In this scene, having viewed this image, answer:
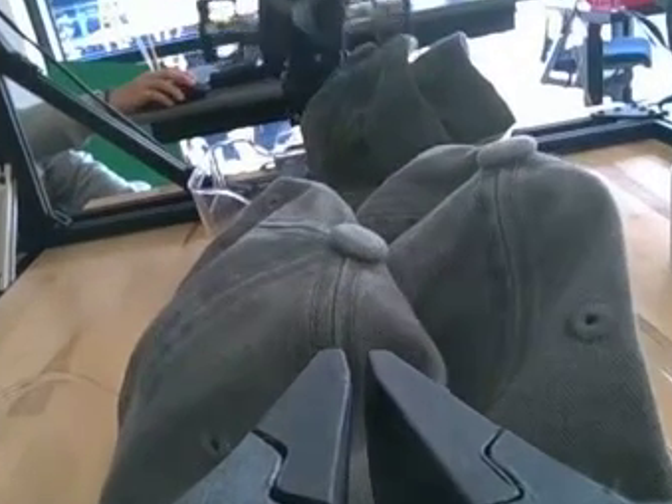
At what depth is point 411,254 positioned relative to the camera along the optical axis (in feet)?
0.56

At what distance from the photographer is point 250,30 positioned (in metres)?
0.55

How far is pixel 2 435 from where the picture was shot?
413 mm

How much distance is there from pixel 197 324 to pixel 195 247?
538 millimetres

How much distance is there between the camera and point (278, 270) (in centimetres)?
15.8

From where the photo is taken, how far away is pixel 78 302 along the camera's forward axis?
1.955 ft

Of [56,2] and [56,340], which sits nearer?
[56,340]

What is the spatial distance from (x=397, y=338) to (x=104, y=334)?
43.8cm

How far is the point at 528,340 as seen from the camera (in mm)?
150

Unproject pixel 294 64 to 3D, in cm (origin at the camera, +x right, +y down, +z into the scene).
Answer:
(-3.6, -15.7, 53.9)

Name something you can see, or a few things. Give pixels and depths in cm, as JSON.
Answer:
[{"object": "hats", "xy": [332, 312], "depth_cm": 14.5}, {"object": "table", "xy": [54, 334], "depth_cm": 54.1}]

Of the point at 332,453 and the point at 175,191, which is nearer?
the point at 332,453

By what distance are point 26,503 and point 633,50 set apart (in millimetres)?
3733

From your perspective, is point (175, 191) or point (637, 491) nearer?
point (637, 491)

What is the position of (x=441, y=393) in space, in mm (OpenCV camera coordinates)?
(14, 19, 86)

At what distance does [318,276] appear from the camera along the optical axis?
0.15 meters

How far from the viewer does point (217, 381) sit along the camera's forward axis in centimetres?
14.4

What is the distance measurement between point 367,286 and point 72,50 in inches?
169.67
